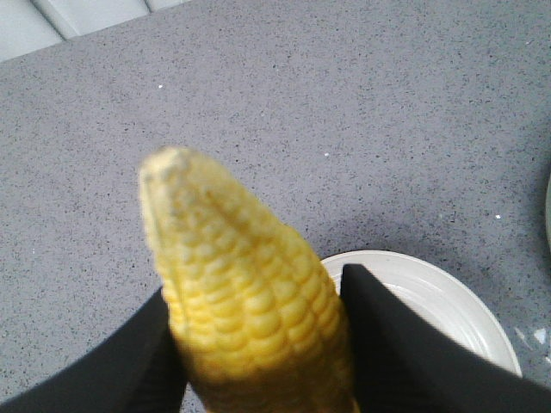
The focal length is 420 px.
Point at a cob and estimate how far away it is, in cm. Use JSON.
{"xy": [259, 324], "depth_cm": 8.8}
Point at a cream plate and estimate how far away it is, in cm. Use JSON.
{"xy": [425, 287], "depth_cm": 34.7}
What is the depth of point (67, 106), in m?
0.518
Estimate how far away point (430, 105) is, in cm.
42.8
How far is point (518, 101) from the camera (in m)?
0.411
